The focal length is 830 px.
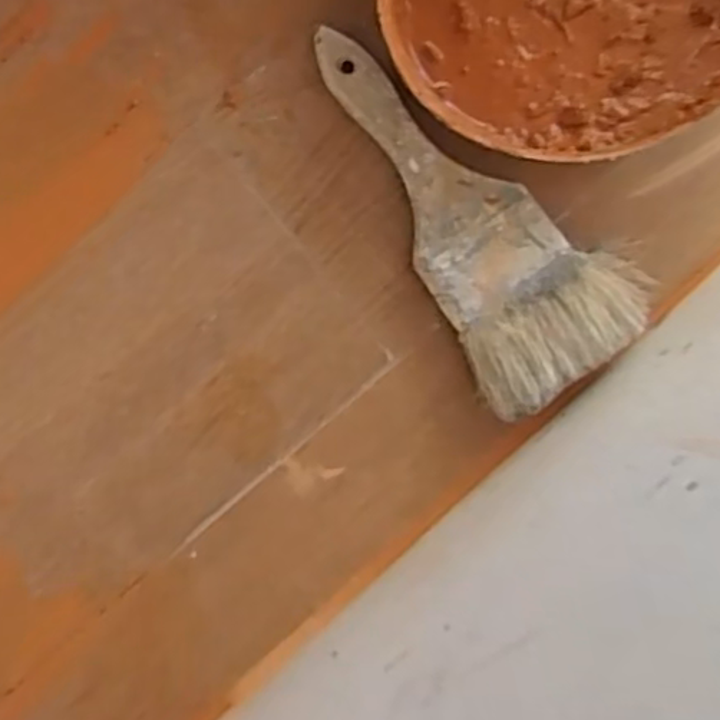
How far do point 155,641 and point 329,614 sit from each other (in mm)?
77

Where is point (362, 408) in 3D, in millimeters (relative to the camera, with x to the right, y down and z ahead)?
(-1, 19, 405)

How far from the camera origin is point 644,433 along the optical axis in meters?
0.325

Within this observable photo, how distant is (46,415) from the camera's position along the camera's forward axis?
1.247 ft

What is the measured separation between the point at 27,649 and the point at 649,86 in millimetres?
380

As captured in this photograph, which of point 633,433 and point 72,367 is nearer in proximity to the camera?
point 633,433

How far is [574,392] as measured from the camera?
40.0 centimetres

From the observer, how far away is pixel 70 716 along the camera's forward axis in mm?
387

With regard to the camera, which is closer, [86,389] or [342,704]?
[342,704]

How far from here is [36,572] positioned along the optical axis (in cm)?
38.5

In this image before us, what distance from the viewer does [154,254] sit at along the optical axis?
0.388 metres

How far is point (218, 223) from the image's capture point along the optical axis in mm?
390

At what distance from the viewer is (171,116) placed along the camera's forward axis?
386mm

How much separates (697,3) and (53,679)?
16.67 inches

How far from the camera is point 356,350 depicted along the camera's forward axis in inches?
15.87

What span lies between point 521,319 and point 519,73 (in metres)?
0.120

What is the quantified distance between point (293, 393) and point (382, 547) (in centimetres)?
7.7

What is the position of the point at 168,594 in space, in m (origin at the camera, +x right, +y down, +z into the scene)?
(-0.087, 0.100, 0.390)

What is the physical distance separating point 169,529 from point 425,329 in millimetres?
149

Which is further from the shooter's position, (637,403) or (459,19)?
(459,19)

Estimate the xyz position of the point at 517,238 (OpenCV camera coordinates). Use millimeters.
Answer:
(71, -58, 393)
